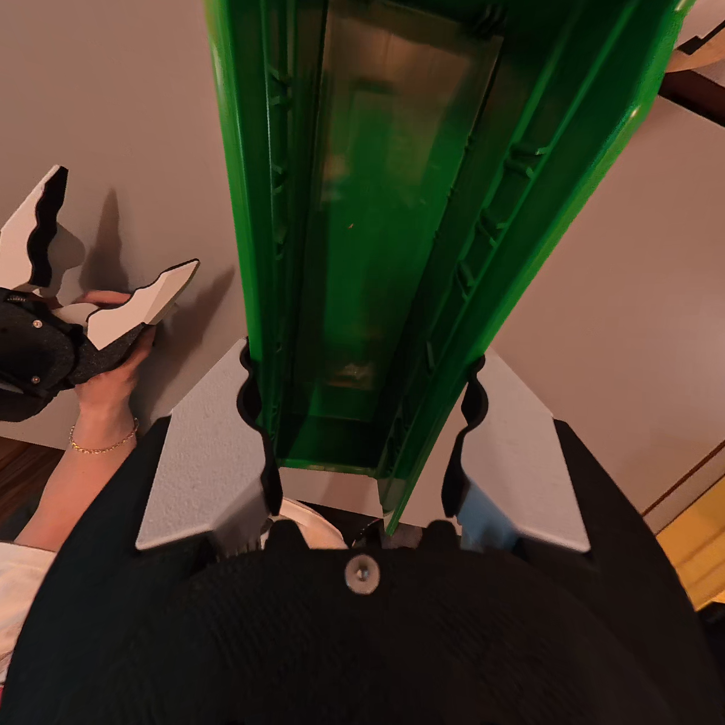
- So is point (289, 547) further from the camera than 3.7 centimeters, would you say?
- Yes.
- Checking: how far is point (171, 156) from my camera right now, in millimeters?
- 273 millimeters.
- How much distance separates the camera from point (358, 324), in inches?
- 8.4 inches.
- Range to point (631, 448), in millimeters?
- 431 millimeters.
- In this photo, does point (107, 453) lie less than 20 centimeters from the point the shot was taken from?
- No.
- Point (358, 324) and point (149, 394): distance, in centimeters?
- 32.5 centimeters.
